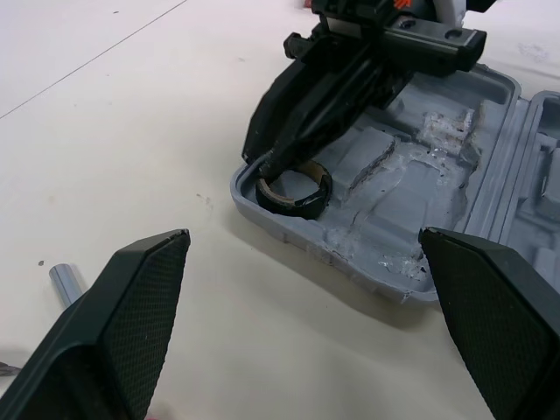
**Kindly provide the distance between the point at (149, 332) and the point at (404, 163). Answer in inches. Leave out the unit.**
7.5

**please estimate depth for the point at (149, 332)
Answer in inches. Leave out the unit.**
2.9

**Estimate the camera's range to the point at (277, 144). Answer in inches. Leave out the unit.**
6.5

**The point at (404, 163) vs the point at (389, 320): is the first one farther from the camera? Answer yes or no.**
yes

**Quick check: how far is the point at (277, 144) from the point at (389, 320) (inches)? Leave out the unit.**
4.0

